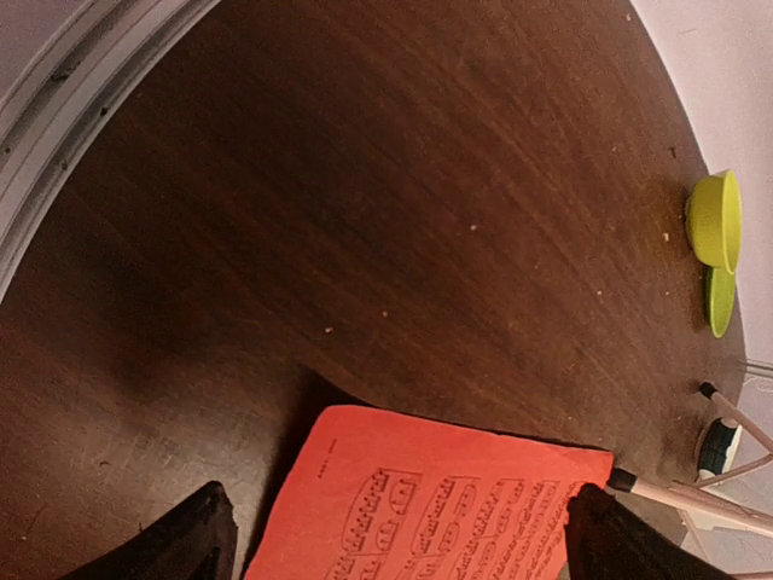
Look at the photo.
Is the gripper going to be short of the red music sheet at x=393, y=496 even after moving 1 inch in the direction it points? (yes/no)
yes
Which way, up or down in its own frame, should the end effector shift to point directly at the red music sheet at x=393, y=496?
down
